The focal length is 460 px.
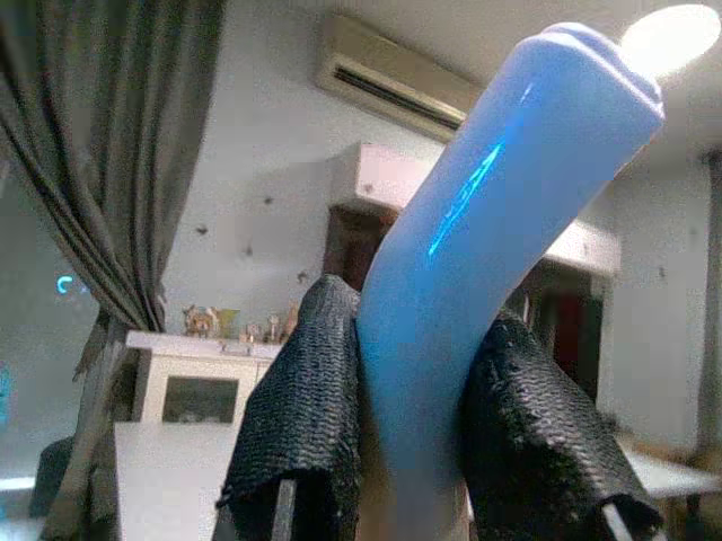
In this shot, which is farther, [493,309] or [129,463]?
[129,463]

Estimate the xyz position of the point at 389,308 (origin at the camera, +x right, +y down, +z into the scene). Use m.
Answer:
(0.004, 0.007, 0.070)

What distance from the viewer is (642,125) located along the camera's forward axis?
7.2 cm

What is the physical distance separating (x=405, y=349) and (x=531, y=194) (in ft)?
0.10

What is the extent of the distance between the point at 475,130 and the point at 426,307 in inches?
1.16

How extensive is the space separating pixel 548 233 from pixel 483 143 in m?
0.02

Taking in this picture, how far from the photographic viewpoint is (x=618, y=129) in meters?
0.07

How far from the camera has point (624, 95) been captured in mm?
68

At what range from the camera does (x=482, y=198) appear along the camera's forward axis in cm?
7.0

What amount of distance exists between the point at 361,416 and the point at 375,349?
0.037ft

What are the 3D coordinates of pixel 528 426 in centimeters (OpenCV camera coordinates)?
(2.2, 2.1, 5.9)

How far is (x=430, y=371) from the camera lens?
0.232 ft

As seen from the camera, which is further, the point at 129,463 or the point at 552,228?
the point at 129,463

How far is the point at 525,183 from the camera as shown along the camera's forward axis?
0.07 m

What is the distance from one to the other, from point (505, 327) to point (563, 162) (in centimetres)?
2.7

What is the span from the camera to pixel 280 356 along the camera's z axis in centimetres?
7.2

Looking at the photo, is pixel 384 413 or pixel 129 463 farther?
pixel 129 463

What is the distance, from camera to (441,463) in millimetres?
77

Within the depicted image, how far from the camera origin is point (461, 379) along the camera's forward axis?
7.5 cm

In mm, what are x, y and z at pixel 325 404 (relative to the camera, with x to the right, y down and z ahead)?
(-5, 18, 60)
